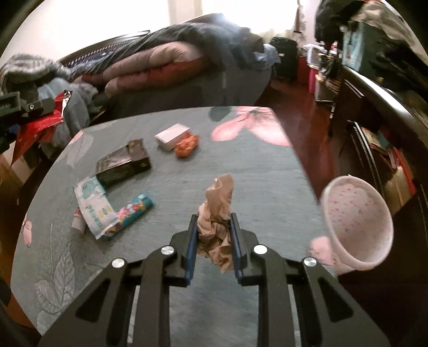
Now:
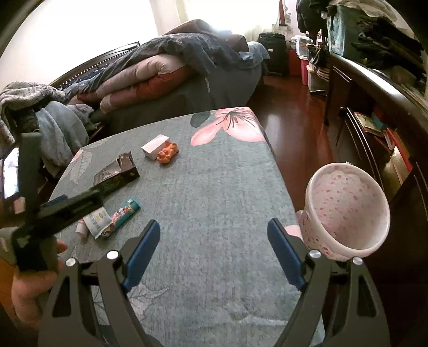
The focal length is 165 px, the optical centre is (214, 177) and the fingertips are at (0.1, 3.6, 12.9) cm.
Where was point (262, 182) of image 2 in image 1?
[293, 189]
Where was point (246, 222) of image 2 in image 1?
[280, 232]
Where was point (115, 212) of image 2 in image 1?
[121, 208]
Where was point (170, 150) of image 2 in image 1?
[191, 143]
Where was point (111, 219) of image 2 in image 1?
[118, 217]
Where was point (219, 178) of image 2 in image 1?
[247, 180]
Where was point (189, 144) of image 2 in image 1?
[210, 139]
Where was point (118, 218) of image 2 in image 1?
[127, 216]
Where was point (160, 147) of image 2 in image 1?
[179, 138]
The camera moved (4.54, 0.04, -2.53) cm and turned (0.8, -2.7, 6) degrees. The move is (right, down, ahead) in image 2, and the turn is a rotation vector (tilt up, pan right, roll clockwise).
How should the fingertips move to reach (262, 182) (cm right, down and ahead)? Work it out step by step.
In image 1: (293, 189)
Lens distortion: too large to triangulate
Depth by eye ~ 20.9 cm
Right of the camera = (x - centre x) * depth / focal length = (262 - 214) * 20.9 / 165 = 6.1 cm
Down from the camera = (y - centre y) * depth / focal length = (182 - 177) * 20.9 / 165 = 0.6 cm
From the fingertips = (right, down, depth) - fingertips = (6.1, 0.6, 20.9) - (0.1, 3.6, 12.9) = (6.0, -3.0, 8.0) cm
Between the fingers? no
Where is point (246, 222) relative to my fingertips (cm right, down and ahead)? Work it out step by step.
In image 1: (280, 232)
Lens distortion: too large to triangulate
Depth by eye ~ 17.6 cm
Right of the camera ~ 3.5 cm
Down from the camera ~ 5.1 cm
From the fingertips = (right, down, depth) - fingertips = (3.5, 5.1, 17.6) - (0.1, 3.6, 12.9) = (3.4, 1.5, 4.7) cm
Between the fingers? no
